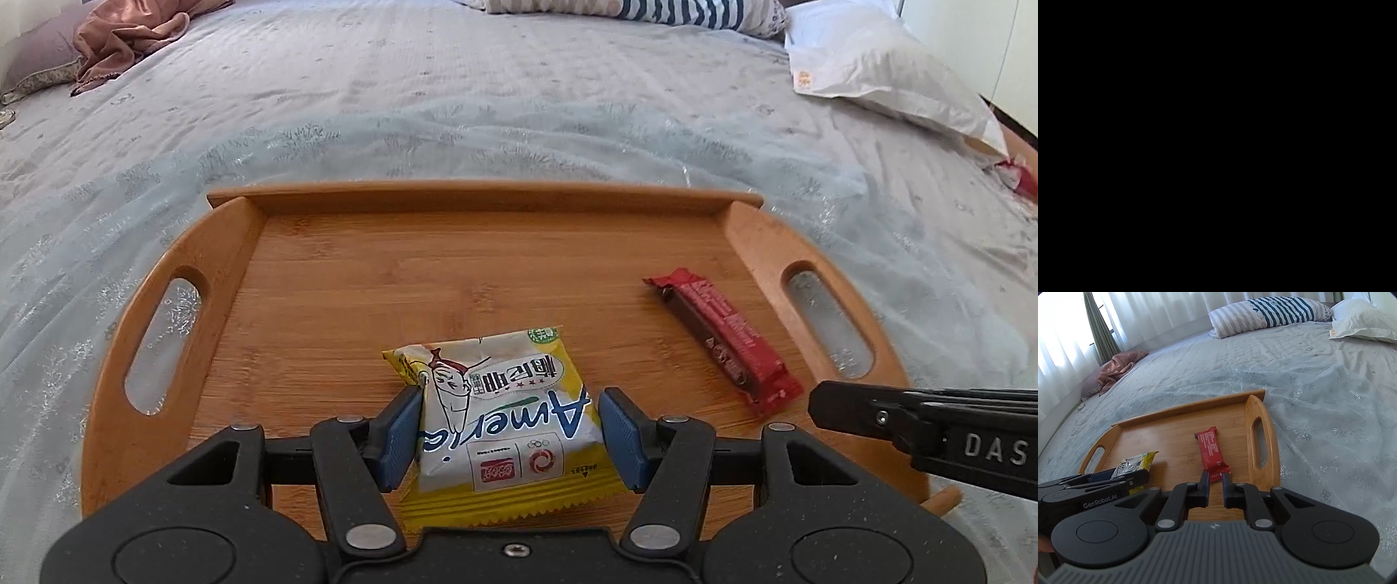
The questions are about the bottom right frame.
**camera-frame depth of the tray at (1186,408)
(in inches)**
12.6 inches.

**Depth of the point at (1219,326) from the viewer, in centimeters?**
84.3 centimeters.

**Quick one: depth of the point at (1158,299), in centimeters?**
104.5 centimeters.

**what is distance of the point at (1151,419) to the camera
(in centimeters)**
34.2 centimeters.

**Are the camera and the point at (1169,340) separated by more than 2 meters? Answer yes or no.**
No.

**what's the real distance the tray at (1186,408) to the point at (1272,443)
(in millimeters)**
196 millimeters.

